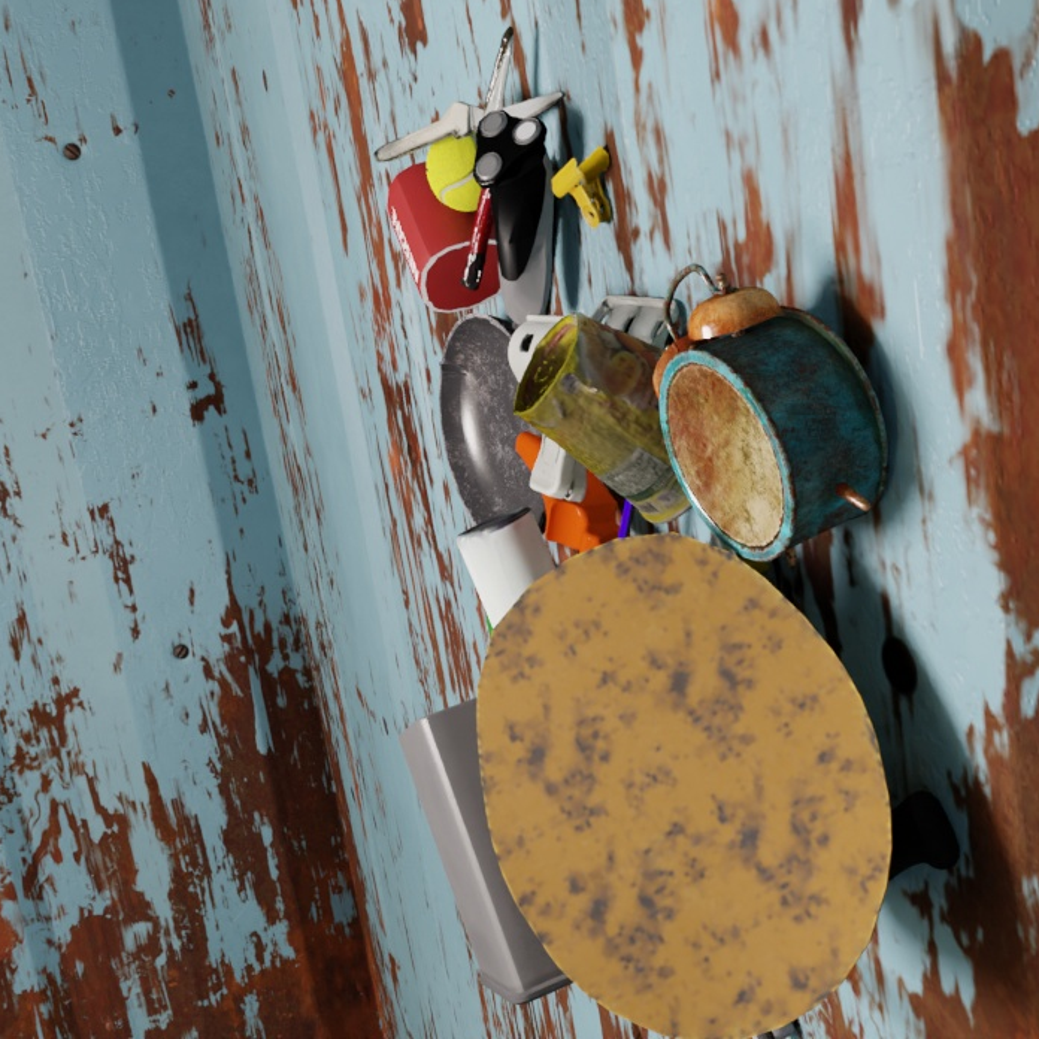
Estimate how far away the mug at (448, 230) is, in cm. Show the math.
Endpoints: (412, 164), (471, 307)
Real size: about 13.1 cm
Size in pixels = sqrt((471 - 412)^2 + (307 - 164)^2) = 155 px
Focal length: about 1370 px
Distance = focal length * real size / size in pixels = 1370 * 13.1 / 155 = 115.8 cm
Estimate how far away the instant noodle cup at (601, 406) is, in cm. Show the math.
Endpoints: (522, 372), (687, 506)
Real size: about 12.3 cm
Size in pixels = sqrt((687 - 522)^2 + (506 - 372)^2) = 213 px
Distance = focal length * real size / size in pixels = 1370 * 12.3 / 213 = 79.1 cm
